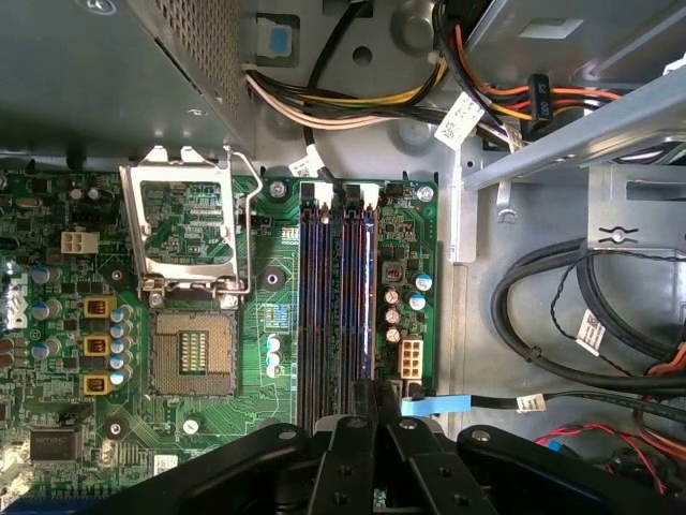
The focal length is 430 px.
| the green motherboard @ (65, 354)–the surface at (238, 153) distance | 0.130 m |
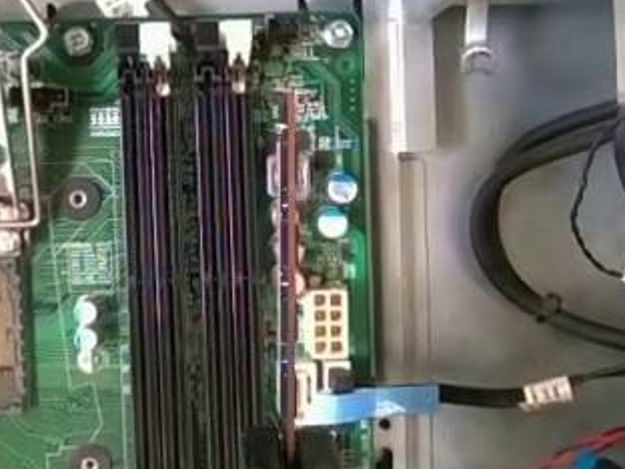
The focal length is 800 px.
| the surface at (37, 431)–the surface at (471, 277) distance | 0.135 m |
